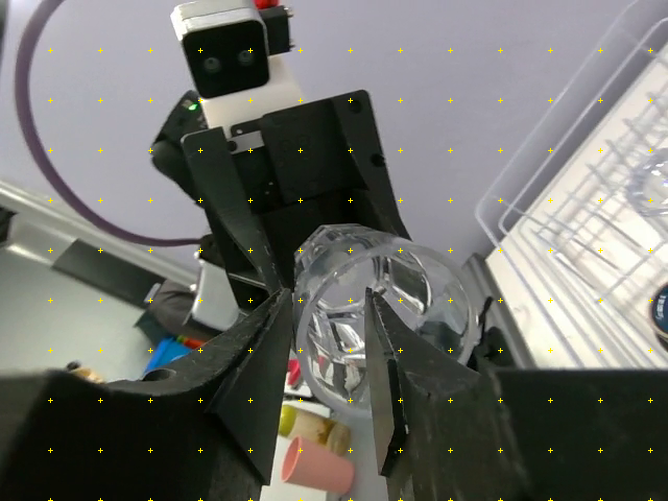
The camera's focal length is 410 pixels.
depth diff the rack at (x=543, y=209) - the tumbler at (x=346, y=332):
47.0 cm.
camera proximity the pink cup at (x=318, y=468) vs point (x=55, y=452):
Point (x=55, y=452).
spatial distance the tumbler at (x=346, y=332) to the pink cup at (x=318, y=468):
74.1 cm.
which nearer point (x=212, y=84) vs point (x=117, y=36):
Point (x=212, y=84).
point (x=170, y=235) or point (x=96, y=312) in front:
Point (x=170, y=235).
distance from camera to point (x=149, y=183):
72.5 cm.
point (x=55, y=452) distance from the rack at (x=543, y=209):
70.1 cm.
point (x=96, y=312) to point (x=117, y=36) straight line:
272.1 cm.
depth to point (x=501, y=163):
68.6 cm.
